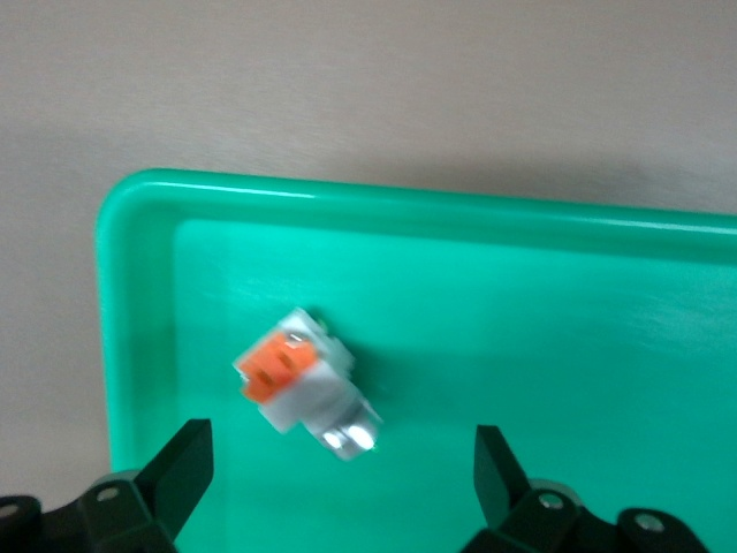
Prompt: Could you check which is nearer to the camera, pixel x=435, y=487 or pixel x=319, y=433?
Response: pixel x=319, y=433

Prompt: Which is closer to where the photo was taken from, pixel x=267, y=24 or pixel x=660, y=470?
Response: pixel x=267, y=24

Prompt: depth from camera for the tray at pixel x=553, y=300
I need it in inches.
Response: 7.6 inches

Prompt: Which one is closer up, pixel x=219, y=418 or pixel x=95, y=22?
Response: pixel x=95, y=22

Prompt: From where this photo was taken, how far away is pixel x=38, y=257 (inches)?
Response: 8.2 inches

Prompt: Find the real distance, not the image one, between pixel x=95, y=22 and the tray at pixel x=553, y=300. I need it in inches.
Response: 8.9 inches

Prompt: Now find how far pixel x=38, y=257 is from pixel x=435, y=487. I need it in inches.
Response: 8.7 inches

